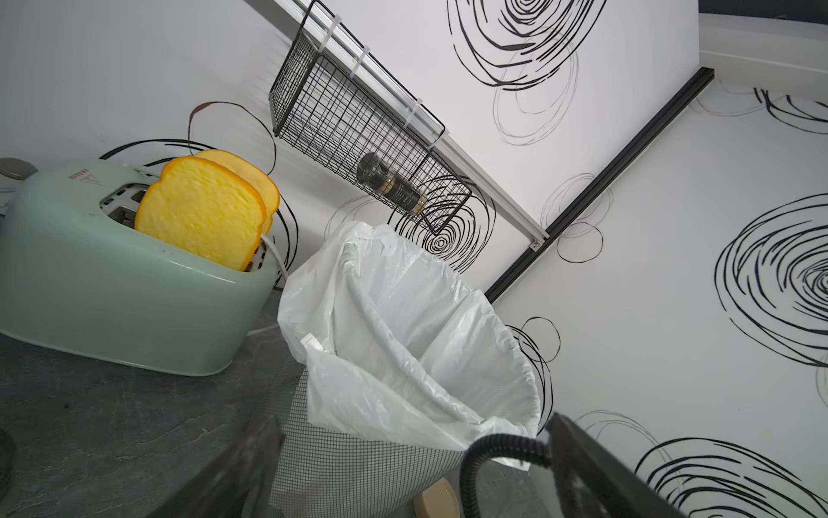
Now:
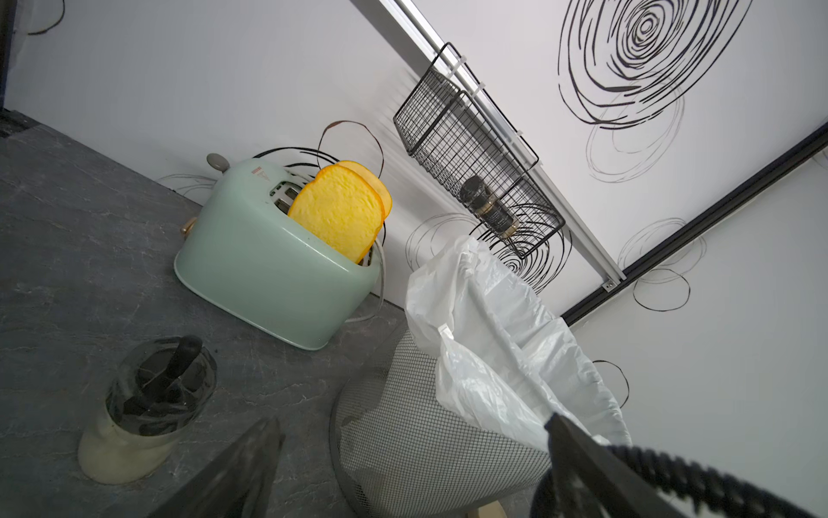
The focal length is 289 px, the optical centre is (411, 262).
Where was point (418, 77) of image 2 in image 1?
[291, 43]
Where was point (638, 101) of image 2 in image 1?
[535, 59]
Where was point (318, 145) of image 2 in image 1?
[188, 134]
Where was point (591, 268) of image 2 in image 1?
[517, 231]
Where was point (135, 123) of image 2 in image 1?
out of view
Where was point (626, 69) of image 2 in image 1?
[518, 25]
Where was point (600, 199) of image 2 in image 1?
[514, 163]
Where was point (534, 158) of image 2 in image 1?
[441, 127]
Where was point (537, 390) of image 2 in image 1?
[420, 387]
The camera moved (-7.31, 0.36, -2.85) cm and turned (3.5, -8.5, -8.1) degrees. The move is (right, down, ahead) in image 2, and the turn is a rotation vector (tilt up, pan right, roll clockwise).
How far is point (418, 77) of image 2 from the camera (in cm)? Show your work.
Same point in image 1: (291, 43)
Lens distortion: small, but non-square pixels can throw off triangulation
Depth ≈ 46.8 cm
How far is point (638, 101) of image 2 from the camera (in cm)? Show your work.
Same point in image 1: (535, 59)
Lens distortion: small, but non-square pixels can throw off triangulation
Depth ≈ 55.0 cm
